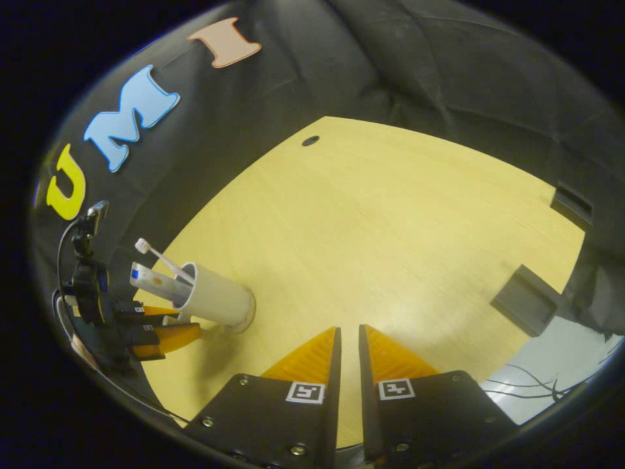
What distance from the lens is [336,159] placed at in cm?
41.9

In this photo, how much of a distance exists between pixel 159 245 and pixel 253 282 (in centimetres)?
59.9

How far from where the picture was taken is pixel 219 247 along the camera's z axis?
0.437m

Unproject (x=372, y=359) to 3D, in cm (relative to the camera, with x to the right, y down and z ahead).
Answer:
(2.9, 7.3, 9.0)

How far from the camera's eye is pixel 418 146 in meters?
0.331

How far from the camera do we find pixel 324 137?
523 mm

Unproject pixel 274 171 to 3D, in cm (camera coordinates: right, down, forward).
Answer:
(-9.9, -18.2, 52.3)

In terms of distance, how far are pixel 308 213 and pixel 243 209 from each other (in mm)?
200

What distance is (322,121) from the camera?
621 millimetres

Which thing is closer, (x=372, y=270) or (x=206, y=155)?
(x=372, y=270)

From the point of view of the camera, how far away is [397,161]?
33.3 cm

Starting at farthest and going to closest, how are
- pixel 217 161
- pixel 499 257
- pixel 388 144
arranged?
pixel 217 161 → pixel 388 144 → pixel 499 257

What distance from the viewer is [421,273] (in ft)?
0.675

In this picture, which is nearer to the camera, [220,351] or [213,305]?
[213,305]

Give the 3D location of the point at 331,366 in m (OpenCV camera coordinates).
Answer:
(0.008, 0.074, 0.088)

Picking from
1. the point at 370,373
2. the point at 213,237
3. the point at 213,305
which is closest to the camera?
the point at 370,373

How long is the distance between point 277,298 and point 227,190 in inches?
18.77

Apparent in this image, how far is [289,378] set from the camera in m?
0.077

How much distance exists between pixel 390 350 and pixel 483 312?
131 millimetres

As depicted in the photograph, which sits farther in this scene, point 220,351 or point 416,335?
point 220,351

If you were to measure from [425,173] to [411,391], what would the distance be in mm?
323

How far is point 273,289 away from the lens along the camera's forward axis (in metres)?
0.289

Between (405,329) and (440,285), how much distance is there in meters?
0.064
